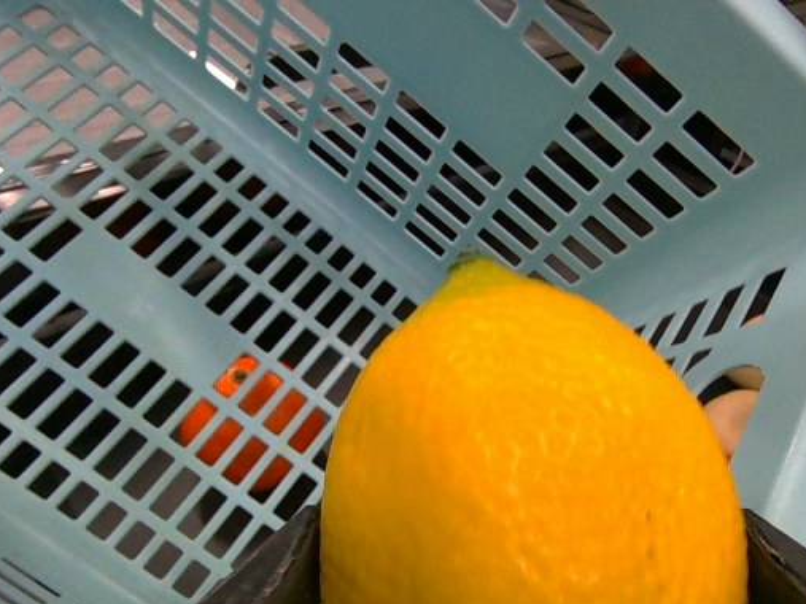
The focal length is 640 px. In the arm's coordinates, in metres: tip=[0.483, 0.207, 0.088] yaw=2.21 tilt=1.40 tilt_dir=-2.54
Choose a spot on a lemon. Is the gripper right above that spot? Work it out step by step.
Lemon: at (536, 544)
Going straight down, the gripper lands at: (517, 531)
Offset right in the image ≈ -0.004 m
Offset up in the image ≈ -0.018 m
Image right, in the arm's axes = (cos(yaw), sin(yaw)) = (cos(2.21), sin(2.21)) = (-0.597, 0.803)
Image up, in the arm's axes = (-sin(yaw), cos(yaw)) = (-0.803, -0.597)
Move = offset right * image right + offset up * image up = -0.004 * (-0.597, 0.803) + (-0.018) * (-0.803, -0.597) = (0.017, 0.008) m
New position = tip + move = (0.483, 0.207) + (0.017, 0.008) = (0.500, 0.215) m
Length of the move = sqrt(0.017^2 + 0.008^2) = 0.019 m
Lined up (within 0.02 m)? 0.019 < 0.02, so yes
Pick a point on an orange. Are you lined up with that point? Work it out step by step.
Orange: at (247, 364)
Going straight down, the gripper lands at: (517, 531)
Offset right in the image ≈ -0.093 m
Offset up in the image ≈ 0.178 m
Image right, in the arm's axes = (cos(yaw), sin(yaw)) = (cos(2.21), sin(2.21)) = (-0.597, 0.803)
Image up, in the arm's axes = (-sin(yaw), cos(yaw)) = (-0.803, -0.597)
Move = offset right * image right + offset up * image up = -0.093 * (-0.597, 0.803) + 0.178 * (-0.803, -0.597) = (-0.087, -0.181) m
New position = tip + move = (0.483, 0.207) + (-0.087, -0.181) = (0.396, 0.026) m
Length of the move = sqrt((-0.087)^2 + (-0.181)^2) = 0.201 m
Lined up (within 0.02 m)? 0.201 >= 0.02, so no
